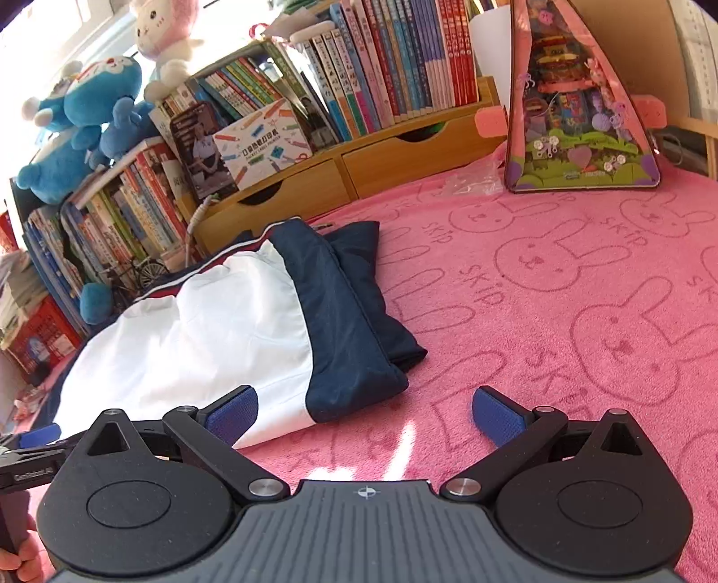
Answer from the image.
the point at column 489, row 528 vs the point at column 436, row 321 closest - The point at column 489, row 528.
depth to the point at column 227, row 388 - 21.5 cm.
estimated depth of the point at column 369, row 97 - 40.4 cm.
